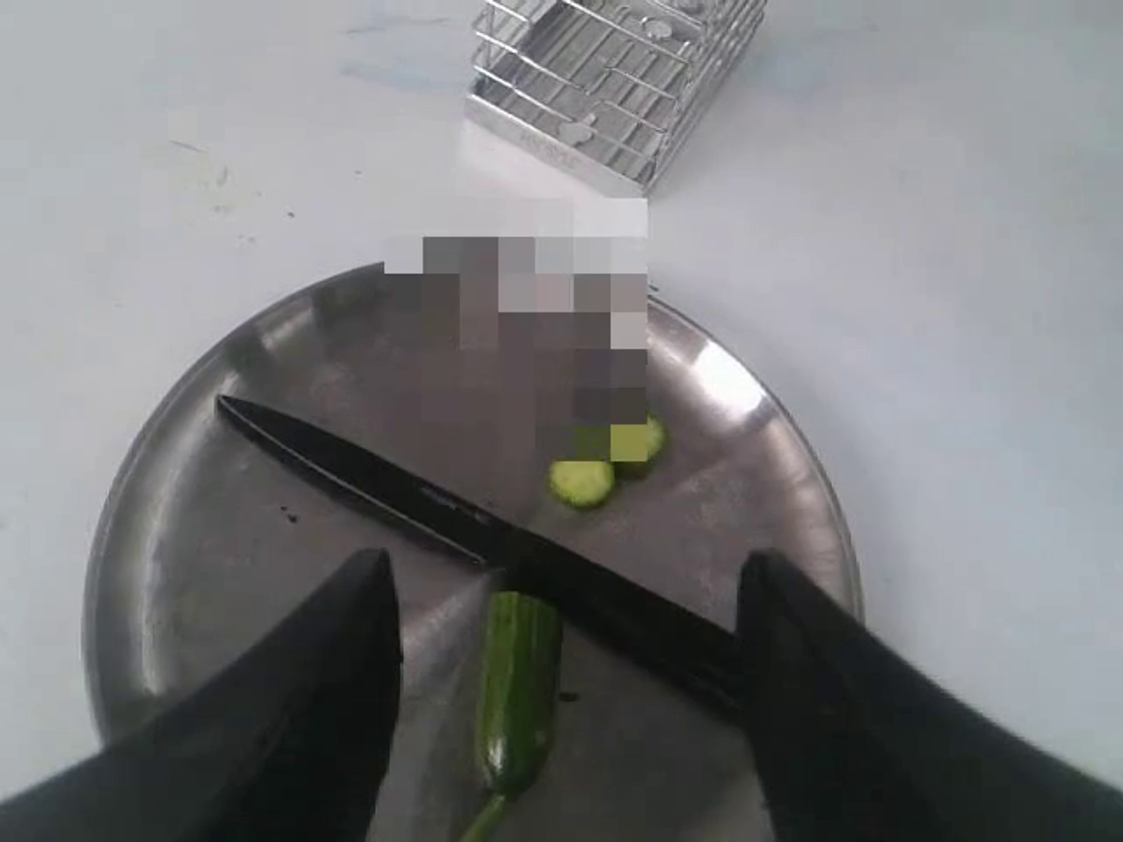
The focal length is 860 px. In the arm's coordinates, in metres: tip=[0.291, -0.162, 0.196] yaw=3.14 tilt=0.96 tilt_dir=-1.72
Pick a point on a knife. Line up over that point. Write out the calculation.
Knife: at (474, 520)
Going straight down, the gripper lands at: (444, 803)
Error right in the picture ≈ 0.004 m
Error up in the picture ≈ 0.093 m
Picture right, in the arm's axes = (cos(yaw), sin(yaw)) = (cos(3.14), sin(3.14)) = (-1.000, 0.002)
Picture up, in the arm's axes = (-sin(yaw), cos(yaw)) = (-0.002, -1.000)
Move = error right × picture right + error up × picture up = 0.004 × (-1.000, 0.002) + 0.093 × (-0.002, -1.000) = (-0.004, -0.093) m
New position = tip + move = (0.291, -0.162) + (-0.004, -0.093) = (0.287, -0.255) m
Length of the move = √((-0.004)² + (-0.093)²) = 0.093 m
Lined up before the move (within 0.02 m)? 0.093 ≥ 0.02, so no
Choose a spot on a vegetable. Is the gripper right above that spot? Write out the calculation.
Vegetable: at (518, 676)
Going straight down, the gripper lands at: (444, 803)
Error right in the picture ≈ 0.019 m
Error up in the picture ≈ 0.034 m
Picture right, in the arm's axes = (cos(yaw), sin(yaw)) = (cos(3.14), sin(3.14)) = (-1.000, 0.002)
Picture up, in the arm's axes = (-sin(yaw), cos(yaw)) = (-0.002, -1.000)
Move = error right × picture right + error up × picture up = 0.019 × (-1.000, 0.002) + 0.034 × (-0.002, -1.000) = (-0.019, -0.034) m
New position = tip + move = (0.291, -0.162) + (-0.019, -0.034) = (0.272, -0.196) m
Length of the move = √((-0.019)² + (-0.034)²) = 0.039 m
Lined up (within 0.02 m)? 0.039 ≥ 0.02, so no
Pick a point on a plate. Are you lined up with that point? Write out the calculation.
Plate: at (176, 562)
Going straight down, the gripper lands at: (444, 803)
Error right in the picture ≈ -0.094 m
Error up in the picture ≈ 0.071 m
Picture right, in the arm's axes = (cos(yaw), sin(yaw)) = (cos(3.14), sin(3.14)) = (-1.000, 0.002)
Picture up, in the arm's axes = (-sin(yaw), cos(yaw)) = (-0.002, -1.000)
Move = error right × picture right + error up × picture up = -0.094 × (-1.000, 0.002) + 0.071 × (-0.002, -1.000) = (0.094, -0.071) m
New position = tip + move = (0.291, -0.162) + (0.094, -0.071) = (0.385, -0.233) m
Length of the move = √(0.094² + (-0.071)²) = 0.118 m
Lined up (within 0.02 m)? 0.118 ≥ 0.02, so no
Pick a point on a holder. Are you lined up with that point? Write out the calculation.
Holder: at (607, 71)
Going straight down, the gripper lands at: (444, 803)
Error right in the picture ≈ 0.064 m
Error up in the picture ≈ 0.369 m
Picture right, in the arm's axes = (cos(yaw), sin(yaw)) = (cos(3.14), sin(3.14)) = (-1.000, 0.002)
Picture up, in the arm's axes = (-sin(yaw), cos(yaw)) = (-0.002, -1.000)
Move = error right × picture right + error up × picture up = 0.064 × (-1.000, 0.002) + 0.369 × (-0.002, -1.000) = (-0.065, -0.369) m
New position = tip + move = (0.291, -0.162) + (-0.065, -0.369) = (0.226, -0.531) m
Length of the move = √((-0.065)² + (-0.369)²) = 0.375 m
Lined up (within 0.02 m)? 0.375 ≥ 0.02, so no
